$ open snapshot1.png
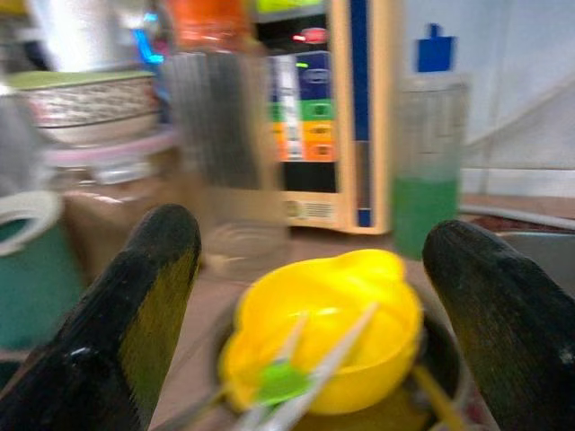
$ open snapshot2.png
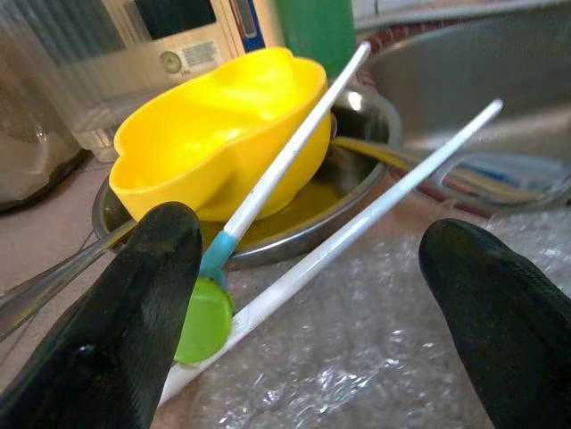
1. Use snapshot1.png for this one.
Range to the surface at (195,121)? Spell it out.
twelve inches
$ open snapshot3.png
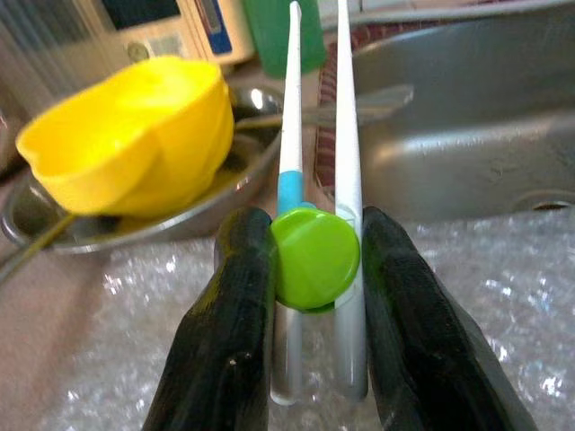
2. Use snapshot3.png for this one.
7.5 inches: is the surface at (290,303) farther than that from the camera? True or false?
false
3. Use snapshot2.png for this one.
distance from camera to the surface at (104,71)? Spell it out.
ten inches
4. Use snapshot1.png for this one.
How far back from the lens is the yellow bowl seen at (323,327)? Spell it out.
ten inches
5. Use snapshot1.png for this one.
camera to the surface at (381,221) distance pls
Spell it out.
fourteen inches
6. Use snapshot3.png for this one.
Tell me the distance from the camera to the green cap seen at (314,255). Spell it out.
three inches
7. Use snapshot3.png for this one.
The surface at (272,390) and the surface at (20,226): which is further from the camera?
the surface at (20,226)
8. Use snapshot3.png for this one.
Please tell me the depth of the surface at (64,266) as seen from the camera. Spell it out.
seven inches
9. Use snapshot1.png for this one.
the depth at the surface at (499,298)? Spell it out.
three inches
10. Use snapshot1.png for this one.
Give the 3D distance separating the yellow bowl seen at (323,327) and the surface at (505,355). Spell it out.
seven inches
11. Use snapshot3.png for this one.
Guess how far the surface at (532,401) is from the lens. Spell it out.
three inches
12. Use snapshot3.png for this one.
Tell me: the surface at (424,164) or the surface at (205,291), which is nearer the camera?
the surface at (205,291)
